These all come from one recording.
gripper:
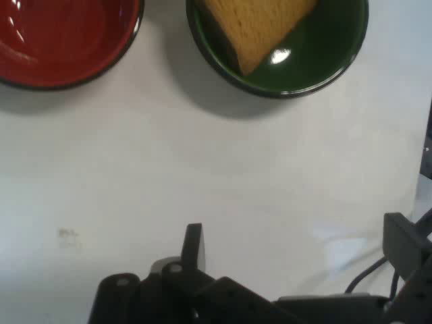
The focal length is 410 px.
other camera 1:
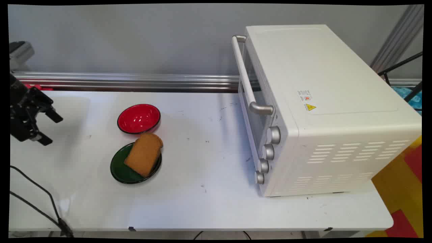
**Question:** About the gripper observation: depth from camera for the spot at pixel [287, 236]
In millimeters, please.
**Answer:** roughly 414 mm

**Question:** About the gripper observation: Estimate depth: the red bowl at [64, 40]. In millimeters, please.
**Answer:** roughly 363 mm

